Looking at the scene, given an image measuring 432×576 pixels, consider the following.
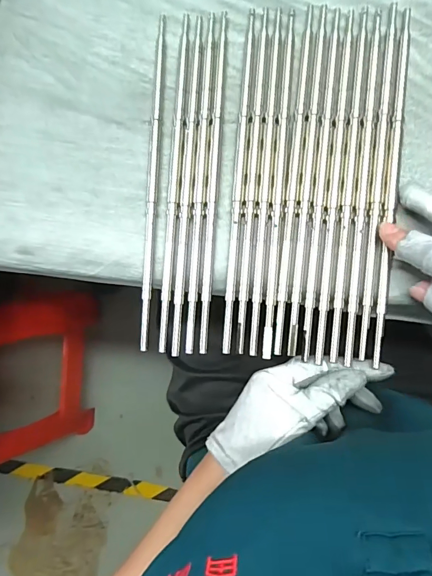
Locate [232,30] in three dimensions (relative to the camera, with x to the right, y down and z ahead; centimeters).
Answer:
(1.3, -20.2, 31.0)

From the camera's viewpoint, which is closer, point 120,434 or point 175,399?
point 175,399

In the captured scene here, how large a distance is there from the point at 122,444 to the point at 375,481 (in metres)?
1.023

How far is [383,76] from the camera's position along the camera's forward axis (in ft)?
0.955

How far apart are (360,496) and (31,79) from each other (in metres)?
0.374

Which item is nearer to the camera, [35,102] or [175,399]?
[35,102]

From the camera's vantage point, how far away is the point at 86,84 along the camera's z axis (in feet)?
1.050

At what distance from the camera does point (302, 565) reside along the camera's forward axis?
0.527 ft

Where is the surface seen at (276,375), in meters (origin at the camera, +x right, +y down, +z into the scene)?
(0.044, 0.063, 0.286)

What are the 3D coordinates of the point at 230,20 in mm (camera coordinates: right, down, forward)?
(11, -210, 310)

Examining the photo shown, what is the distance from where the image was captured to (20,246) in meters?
0.314

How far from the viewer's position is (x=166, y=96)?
313mm

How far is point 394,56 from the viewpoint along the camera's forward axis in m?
0.292

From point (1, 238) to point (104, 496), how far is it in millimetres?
992

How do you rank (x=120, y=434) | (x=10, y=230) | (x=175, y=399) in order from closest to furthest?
(x=10, y=230) < (x=175, y=399) < (x=120, y=434)

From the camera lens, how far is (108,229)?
30.7cm

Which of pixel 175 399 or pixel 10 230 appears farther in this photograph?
pixel 175 399

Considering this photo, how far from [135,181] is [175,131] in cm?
5.0

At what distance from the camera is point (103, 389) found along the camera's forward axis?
107.8 centimetres

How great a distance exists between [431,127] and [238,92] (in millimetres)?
145

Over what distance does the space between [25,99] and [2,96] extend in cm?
2.1

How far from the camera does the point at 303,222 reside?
0.287m

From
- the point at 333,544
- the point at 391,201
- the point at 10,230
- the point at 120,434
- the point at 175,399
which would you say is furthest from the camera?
the point at 120,434
